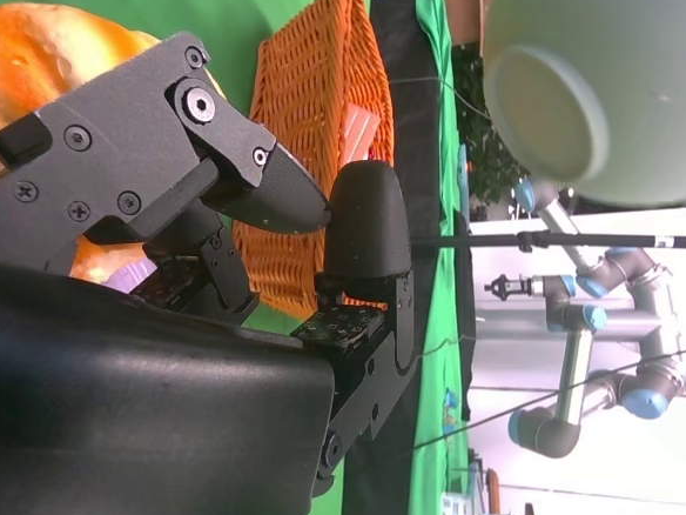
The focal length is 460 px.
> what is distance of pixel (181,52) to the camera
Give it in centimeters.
around 10.2 cm
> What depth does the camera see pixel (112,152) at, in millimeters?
around 90 mm
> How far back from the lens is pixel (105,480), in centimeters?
around 6.5 cm
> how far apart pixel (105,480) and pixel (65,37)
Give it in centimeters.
around 10.8 cm
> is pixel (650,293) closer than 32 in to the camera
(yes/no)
no
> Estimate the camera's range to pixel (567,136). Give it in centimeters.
around 28.1 cm
